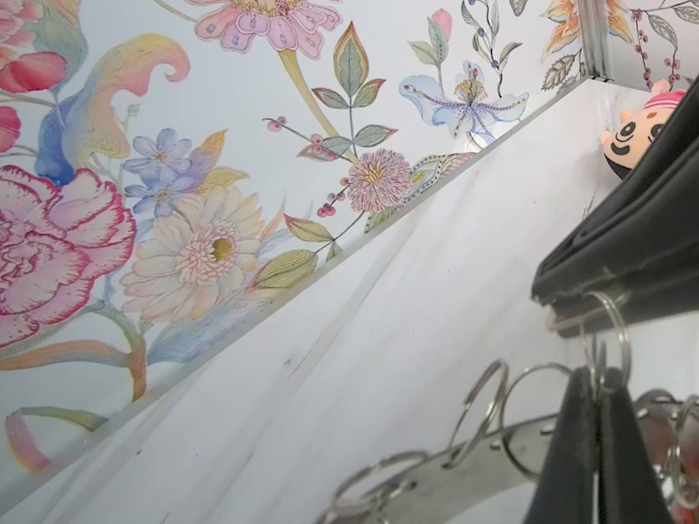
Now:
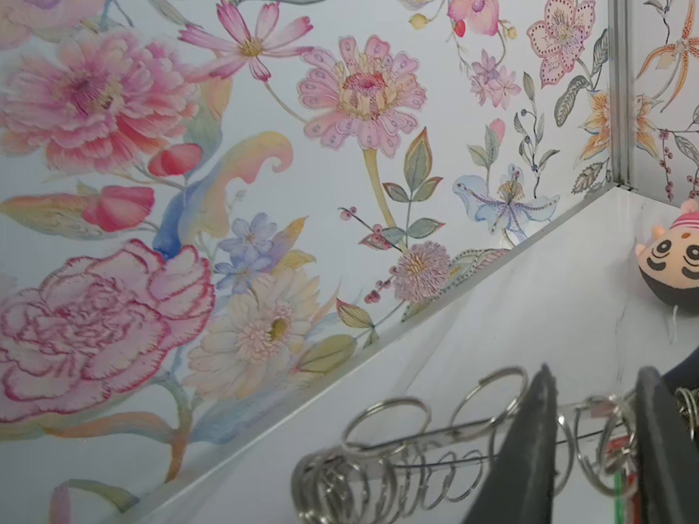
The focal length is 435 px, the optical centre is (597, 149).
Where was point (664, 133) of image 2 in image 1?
[637, 14]
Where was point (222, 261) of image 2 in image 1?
[132, 183]
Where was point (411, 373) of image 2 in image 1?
[369, 282]
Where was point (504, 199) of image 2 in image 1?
[464, 100]
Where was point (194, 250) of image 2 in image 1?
[93, 174]
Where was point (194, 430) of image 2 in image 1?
[151, 353]
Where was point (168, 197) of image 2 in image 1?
[37, 116]
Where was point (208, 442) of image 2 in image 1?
[170, 362]
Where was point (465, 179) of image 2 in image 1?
[413, 80]
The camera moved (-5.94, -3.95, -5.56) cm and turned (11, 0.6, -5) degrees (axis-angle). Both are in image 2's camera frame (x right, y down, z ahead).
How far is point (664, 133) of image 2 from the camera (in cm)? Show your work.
Match in image 1: (637, 14)
Lens distortion: small, but non-square pixels can throw off triangulation
Estimated depth ≈ 89.5 cm
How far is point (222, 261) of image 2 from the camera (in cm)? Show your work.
Match in image 1: (132, 183)
Lens distortion: small
Corrected for the turn = (132, 183) rotated by (-11, -0.6, 5) degrees = (105, 227)
Shift in x = 105 - 222 = -117 px
Pixels from centre = 105 - 597 = -492 px
Depth = (focal length × move right - pixels from centre × move ahead) / shift = (435 × (-5.94) - (-492) × (-5.56)) / (-117) = (-2583.9 - 2735.52) / (-117) = -5319.42 / (-117) = 45.5 cm
